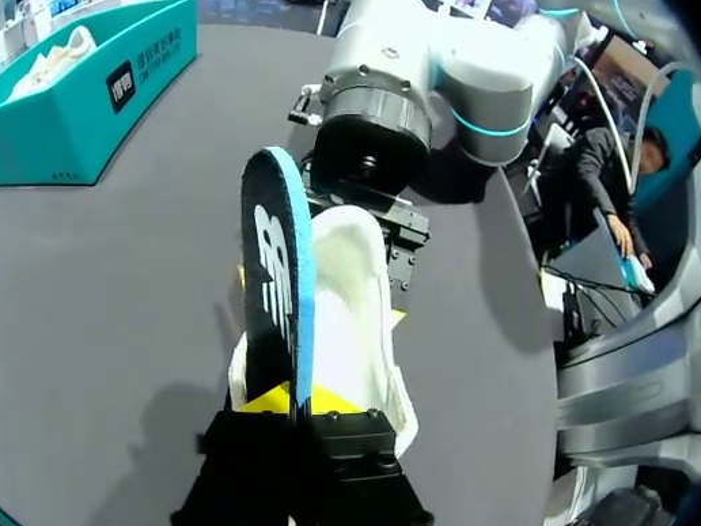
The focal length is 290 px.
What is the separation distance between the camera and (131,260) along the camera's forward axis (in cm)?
20.5

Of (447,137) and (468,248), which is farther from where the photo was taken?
(447,137)

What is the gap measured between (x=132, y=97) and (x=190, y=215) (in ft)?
0.685

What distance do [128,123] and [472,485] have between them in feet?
1.897

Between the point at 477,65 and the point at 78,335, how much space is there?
42.2cm

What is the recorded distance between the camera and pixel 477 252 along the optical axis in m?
0.344

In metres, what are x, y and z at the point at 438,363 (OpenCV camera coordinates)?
(0.086, 0.094, 0.255)

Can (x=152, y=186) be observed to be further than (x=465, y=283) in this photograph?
No

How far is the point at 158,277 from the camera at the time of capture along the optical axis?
0.683 ft

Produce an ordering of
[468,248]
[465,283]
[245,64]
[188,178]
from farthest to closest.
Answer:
[245,64] > [468,248] > [465,283] > [188,178]

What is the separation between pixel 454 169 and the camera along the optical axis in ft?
1.370

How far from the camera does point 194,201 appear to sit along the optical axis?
25.3cm

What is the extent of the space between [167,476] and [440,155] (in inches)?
20.49

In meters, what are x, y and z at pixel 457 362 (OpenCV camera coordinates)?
(0.109, 0.096, 0.262)

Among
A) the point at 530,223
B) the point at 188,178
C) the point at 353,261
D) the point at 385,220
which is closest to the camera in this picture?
the point at 353,261

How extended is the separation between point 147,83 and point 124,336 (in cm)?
34.2

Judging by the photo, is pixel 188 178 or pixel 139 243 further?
pixel 188 178

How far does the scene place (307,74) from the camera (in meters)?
0.441

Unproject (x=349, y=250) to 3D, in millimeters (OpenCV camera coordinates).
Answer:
(0, -6, 149)

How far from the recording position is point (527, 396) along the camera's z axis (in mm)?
272

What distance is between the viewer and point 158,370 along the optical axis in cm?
17.5

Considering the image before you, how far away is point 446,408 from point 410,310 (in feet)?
0.335

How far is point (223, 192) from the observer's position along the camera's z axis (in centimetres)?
26.9
